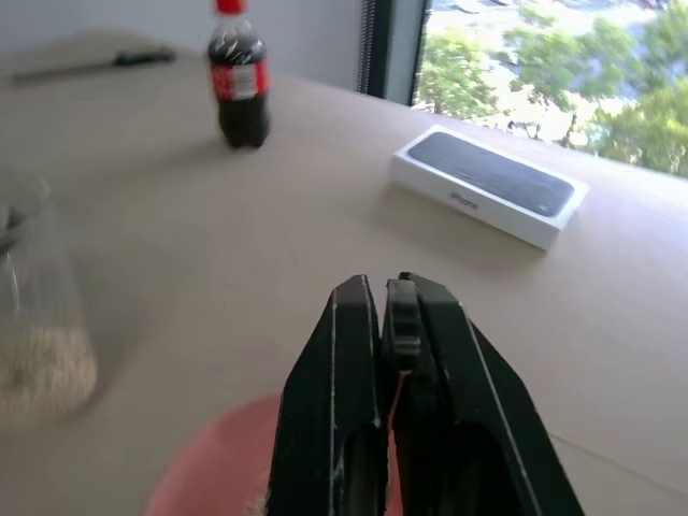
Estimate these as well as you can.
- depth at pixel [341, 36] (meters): 0.89
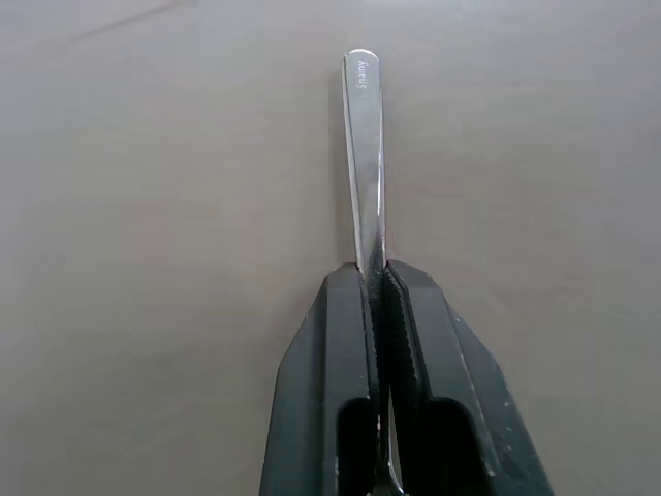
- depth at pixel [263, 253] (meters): 0.11
